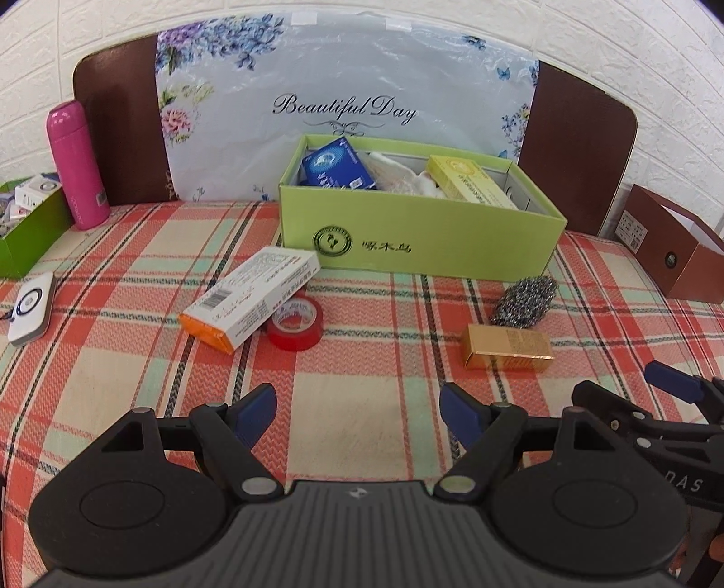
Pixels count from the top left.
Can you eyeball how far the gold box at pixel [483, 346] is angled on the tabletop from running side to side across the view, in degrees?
around 3°
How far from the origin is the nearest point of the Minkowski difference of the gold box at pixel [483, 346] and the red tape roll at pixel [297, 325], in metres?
around 0.111 metres
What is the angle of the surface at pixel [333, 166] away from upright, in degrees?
around 58°
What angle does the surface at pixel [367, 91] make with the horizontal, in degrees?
around 87°
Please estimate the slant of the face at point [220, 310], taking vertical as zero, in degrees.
around 72°
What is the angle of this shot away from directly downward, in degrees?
around 46°
